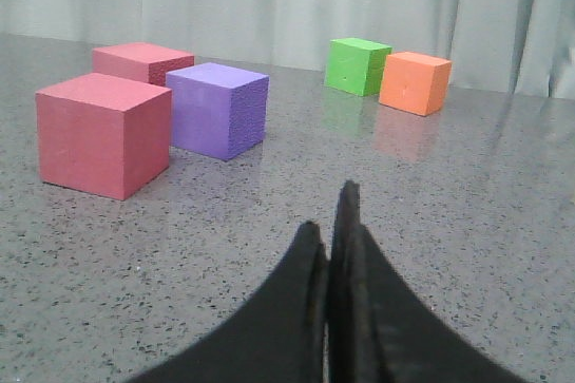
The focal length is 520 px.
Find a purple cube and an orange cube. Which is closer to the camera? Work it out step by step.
Purple cube: at (218, 99), depth ≈ 39.6 cm
Orange cube: at (416, 78), depth ≈ 59.6 cm
Compare the depths: 39.6 < 59.6
Answer: purple cube
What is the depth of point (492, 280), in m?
0.303
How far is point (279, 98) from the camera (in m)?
0.596
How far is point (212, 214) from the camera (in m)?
0.331
